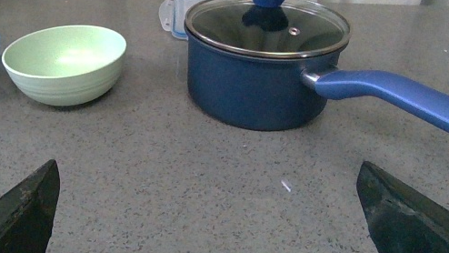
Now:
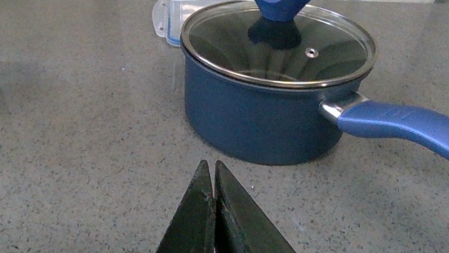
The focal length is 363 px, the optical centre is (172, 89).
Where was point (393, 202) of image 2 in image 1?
[365, 159]
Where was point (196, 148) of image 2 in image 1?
[197, 118]
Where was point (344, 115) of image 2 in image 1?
[321, 79]
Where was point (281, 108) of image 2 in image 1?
[268, 77]
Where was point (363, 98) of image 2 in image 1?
[338, 69]
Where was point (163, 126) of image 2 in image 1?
[168, 101]
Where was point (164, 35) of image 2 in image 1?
[170, 29]
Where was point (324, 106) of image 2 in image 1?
[304, 74]
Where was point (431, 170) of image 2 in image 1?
[400, 136]
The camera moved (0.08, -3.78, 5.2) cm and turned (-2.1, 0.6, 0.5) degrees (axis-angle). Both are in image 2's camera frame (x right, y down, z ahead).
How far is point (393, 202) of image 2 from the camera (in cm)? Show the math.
In image 1: (365, 159)
Lens distortion: small
With the camera's turn undone = (365, 159) rotated by (2.1, -0.6, -0.5) degrees = (360, 143)
Disparity in y = 143 - 202 = -59 px
Pixels from centre = 143 - 89 = 54 px
Depth = (focal length * move down - pixels from centre * move ahead) / disparity = (363 * (-3.78) - 54 * 5.2) / (-59) = (-1372.14 - 280.8) / (-59) = -1652.94 / (-59) = 28.0 cm
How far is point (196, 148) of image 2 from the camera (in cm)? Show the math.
In image 1: (197, 118)
Lens distortion: small
With the camera's turn undone = (197, 118) rotated by (2.1, -0.6, -0.5) degrees = (193, 104)
Disparity in y = 104 - 148 = -44 px
Pixels from centre = 104 - 89 = 15 px
Depth = (focal length * move down - pixels from centre * move ahead) / disparity = (363 * (-3.78) - 15 * 5.2) / (-44) = (-1372.14 - 78) / (-44) = -1450.14 / (-44) = 33.0 cm
